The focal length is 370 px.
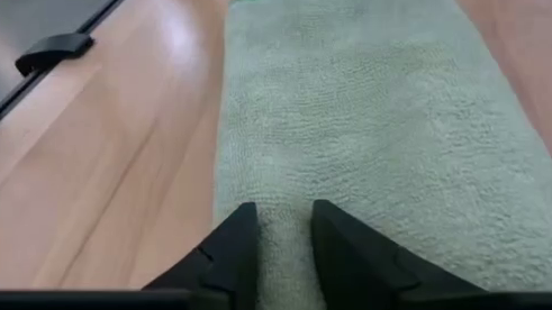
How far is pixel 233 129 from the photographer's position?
0.139m

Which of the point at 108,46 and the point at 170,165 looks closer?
the point at 170,165

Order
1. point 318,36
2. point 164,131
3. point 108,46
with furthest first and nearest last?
point 108,46 → point 318,36 → point 164,131

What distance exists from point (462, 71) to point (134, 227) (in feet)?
0.446

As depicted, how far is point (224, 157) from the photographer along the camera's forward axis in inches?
5.12

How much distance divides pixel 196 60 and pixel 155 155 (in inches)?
2.61

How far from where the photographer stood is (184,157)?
0.138 m

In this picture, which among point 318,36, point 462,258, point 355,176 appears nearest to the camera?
point 462,258

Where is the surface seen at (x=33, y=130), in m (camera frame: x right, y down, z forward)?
(-0.117, -0.012, 0.165)

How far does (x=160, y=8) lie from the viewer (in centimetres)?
24.2

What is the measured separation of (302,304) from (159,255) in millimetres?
46

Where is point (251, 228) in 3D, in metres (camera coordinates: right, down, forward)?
(-0.006, 0.018, 0.087)

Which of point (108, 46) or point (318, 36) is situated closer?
point (318, 36)

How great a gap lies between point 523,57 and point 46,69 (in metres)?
0.250

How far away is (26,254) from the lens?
11.7cm

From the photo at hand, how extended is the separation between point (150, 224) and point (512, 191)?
0.112m

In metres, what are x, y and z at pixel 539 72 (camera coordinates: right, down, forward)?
(0.102, -0.032, 0.148)

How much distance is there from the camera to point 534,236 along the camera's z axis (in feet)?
0.329

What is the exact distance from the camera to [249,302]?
8.0cm

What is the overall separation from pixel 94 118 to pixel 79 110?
0.014 metres

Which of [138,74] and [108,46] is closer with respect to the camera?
[138,74]

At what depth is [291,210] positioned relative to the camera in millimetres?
117

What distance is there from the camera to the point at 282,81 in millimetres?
162
